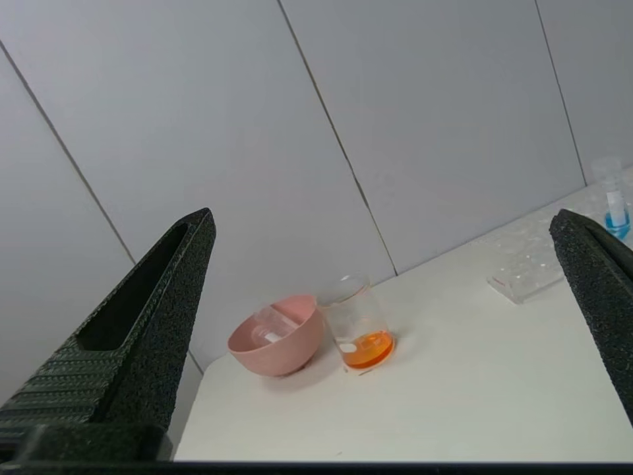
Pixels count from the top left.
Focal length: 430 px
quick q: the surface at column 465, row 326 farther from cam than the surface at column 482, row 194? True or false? False.
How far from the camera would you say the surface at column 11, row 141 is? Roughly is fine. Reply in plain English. About 69cm.
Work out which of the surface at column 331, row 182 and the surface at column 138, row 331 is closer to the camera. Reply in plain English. Should be the surface at column 138, row 331.
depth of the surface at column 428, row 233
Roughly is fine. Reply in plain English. It's 77cm away.
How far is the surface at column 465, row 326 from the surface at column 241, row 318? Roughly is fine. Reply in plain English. I get 41cm.
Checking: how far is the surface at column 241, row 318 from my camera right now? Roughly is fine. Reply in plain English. Estimated at 78cm.
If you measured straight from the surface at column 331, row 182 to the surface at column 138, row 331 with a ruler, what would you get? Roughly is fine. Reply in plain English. Roughly 66cm.
